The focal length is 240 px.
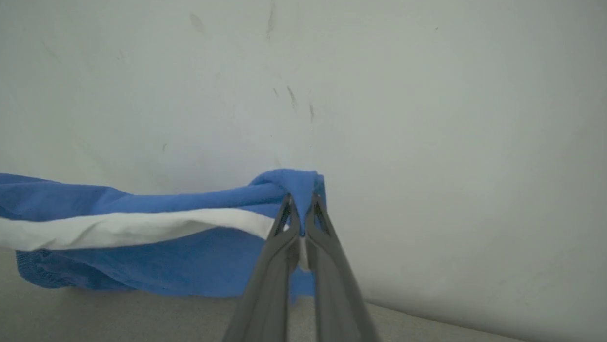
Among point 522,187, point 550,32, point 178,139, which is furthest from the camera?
point 178,139

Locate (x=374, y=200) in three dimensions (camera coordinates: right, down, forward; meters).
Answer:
(0.076, 0.031, 0.257)

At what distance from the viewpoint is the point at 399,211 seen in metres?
0.26

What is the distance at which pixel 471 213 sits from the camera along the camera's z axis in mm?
239

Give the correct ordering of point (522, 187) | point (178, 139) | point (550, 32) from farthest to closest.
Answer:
point (178, 139) → point (522, 187) → point (550, 32)

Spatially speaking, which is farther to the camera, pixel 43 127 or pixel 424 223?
pixel 43 127

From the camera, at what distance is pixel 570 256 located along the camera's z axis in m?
0.24

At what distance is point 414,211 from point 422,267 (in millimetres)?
91

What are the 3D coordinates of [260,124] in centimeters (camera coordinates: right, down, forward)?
(-4.2, -4.6, 24.4)

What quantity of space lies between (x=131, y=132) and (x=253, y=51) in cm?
18.8

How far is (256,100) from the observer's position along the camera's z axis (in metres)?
0.23

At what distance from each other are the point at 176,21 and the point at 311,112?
140mm

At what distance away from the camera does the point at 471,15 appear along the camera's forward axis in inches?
6.58

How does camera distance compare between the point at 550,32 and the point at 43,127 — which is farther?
the point at 43,127

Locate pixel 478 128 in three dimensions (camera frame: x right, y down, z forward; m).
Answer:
(0.147, -0.036, 0.200)

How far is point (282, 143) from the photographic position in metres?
0.25

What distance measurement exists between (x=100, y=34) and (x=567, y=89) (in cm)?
40.6

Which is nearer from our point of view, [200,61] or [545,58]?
[545,58]

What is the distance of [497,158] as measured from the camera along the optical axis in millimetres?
207

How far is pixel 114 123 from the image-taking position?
0.942 ft

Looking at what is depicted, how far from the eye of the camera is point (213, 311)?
243mm

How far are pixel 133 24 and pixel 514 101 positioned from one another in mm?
331

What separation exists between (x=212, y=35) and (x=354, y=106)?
0.14 meters
